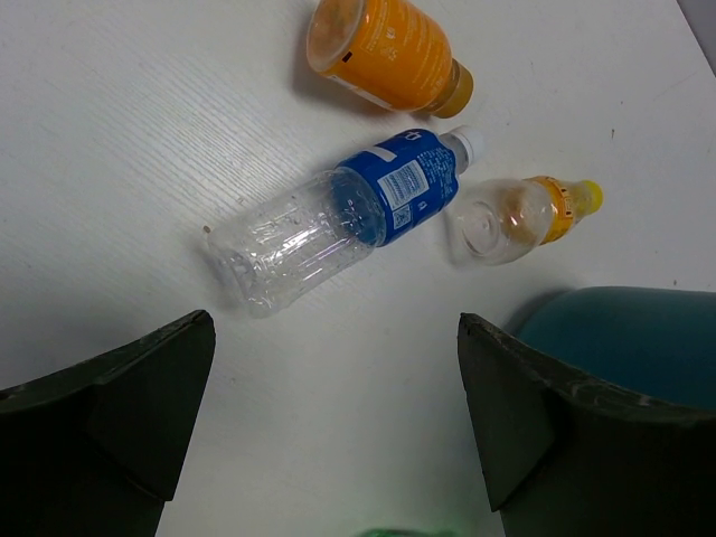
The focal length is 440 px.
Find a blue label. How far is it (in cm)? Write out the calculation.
Pixel: (408, 168)
Endpoints: (385, 141), (426, 220)
Span in the image = sqrt((426 - 385)**2 + (220 - 141)**2) = 89 px
True span ~ 5.8 cm
Distance = focal length * true span / span in the image = 440 * 5.8 / 89 = 28.7 cm
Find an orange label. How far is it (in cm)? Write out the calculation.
Pixel: (563, 220)
Endpoints: (547, 177), (559, 237)
Span in the image = sqrt((559 - 547)**2 + (237 - 177)**2) = 61 px
True span ~ 4.9 cm
Distance = focal length * true span / span in the image = 440 * 4.9 / 61 = 35.3 cm
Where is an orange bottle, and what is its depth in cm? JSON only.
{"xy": [378, 47], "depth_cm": 25.3}
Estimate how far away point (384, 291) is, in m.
0.346
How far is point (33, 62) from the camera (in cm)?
23.9
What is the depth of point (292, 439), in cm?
32.5
